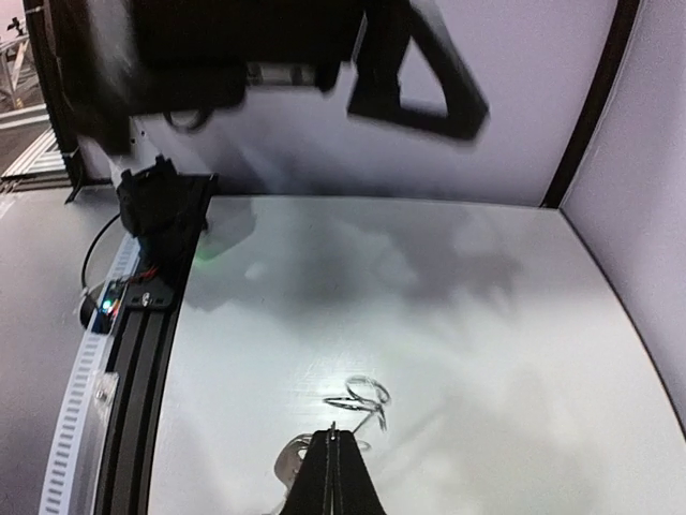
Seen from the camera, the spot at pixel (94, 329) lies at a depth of 39.9 centimetres.
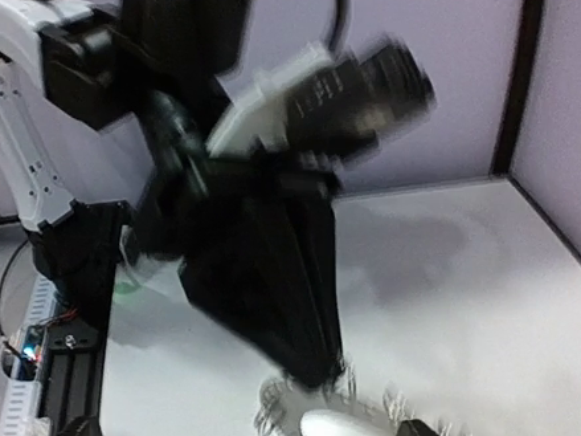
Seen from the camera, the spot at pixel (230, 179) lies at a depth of 18.2 centimetres.
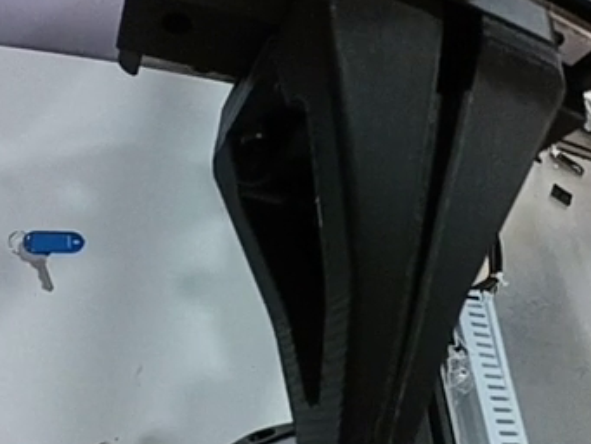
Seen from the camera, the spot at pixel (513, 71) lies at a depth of 8.9 centimetres.
